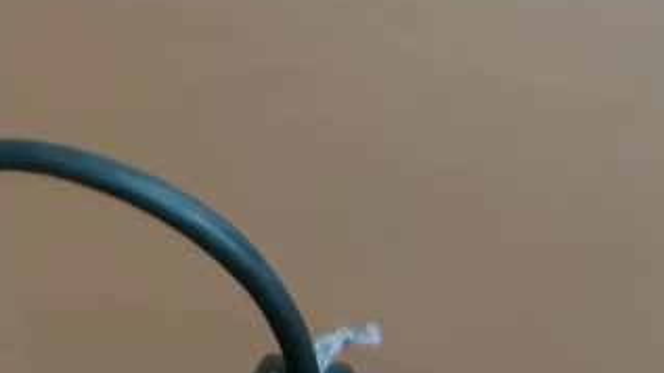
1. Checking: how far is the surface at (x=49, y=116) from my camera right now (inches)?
21.6 in
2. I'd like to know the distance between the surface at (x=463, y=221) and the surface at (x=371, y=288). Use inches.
3.8 in
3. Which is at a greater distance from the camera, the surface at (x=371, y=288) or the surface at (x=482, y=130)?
the surface at (x=371, y=288)
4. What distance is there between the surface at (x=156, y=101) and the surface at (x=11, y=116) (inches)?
5.2 in
